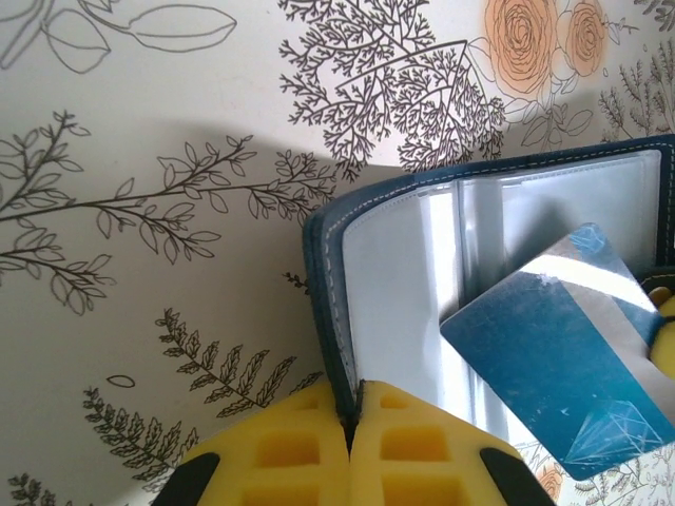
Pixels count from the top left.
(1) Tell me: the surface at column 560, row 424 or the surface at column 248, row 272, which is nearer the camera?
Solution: The surface at column 248, row 272
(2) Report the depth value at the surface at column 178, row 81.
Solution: ~7.9 cm
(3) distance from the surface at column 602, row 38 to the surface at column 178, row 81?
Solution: ~16.9 cm
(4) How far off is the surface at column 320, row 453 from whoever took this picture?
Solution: ~6.3 cm
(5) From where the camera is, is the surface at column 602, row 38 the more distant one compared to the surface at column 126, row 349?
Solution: Yes
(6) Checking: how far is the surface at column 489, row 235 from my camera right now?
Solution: ~12.4 cm
